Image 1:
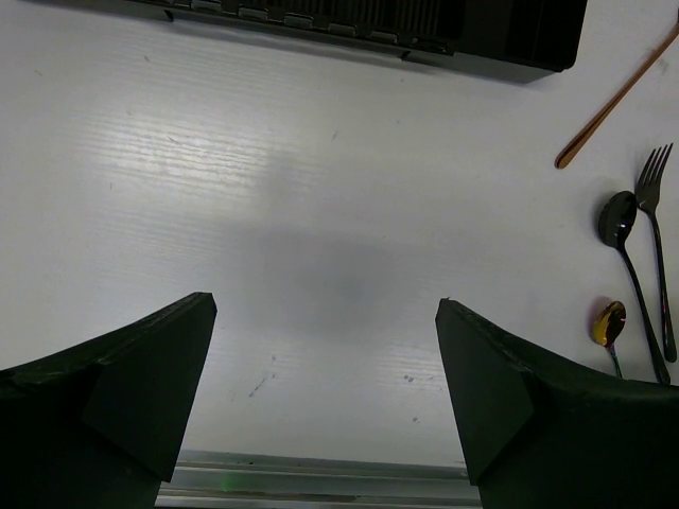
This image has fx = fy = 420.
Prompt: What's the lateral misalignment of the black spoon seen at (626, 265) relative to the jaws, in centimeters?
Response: right: 26.3cm

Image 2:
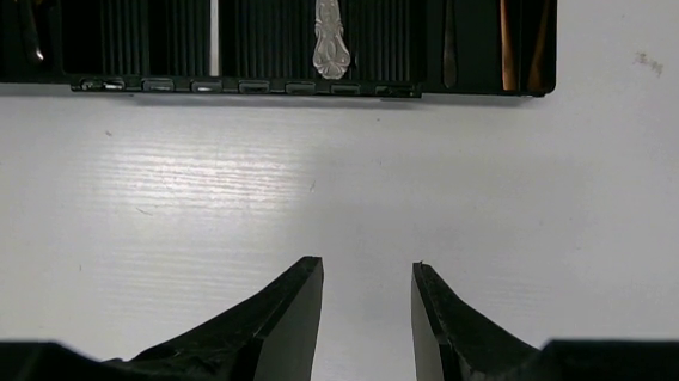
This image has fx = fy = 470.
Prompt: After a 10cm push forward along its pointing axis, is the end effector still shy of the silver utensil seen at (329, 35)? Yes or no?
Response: yes

